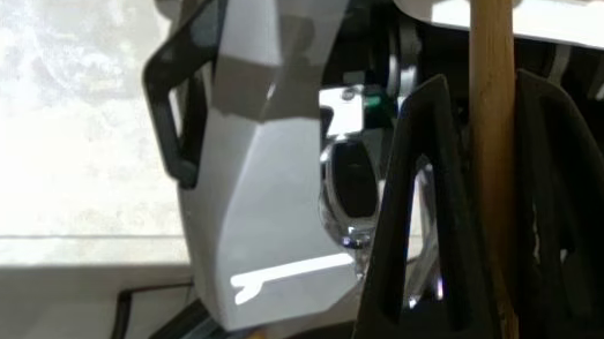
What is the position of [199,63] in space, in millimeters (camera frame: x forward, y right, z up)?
(602, -79, 83)

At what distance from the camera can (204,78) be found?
0.613 m

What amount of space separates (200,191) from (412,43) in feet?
0.751

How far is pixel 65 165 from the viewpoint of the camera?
38.89 inches

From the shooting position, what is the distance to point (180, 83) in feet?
2.032

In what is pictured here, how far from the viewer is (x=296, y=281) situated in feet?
2.570

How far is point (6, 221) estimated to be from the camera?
105.5 centimetres

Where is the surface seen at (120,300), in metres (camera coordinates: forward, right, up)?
(1.217, -0.274, -0.199)

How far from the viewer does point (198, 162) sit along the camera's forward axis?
0.677 metres

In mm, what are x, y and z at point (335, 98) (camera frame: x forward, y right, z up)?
(655, 29, 62)

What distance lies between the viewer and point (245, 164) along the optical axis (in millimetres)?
643

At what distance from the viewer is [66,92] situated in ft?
2.946

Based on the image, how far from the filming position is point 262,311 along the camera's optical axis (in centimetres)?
81.1
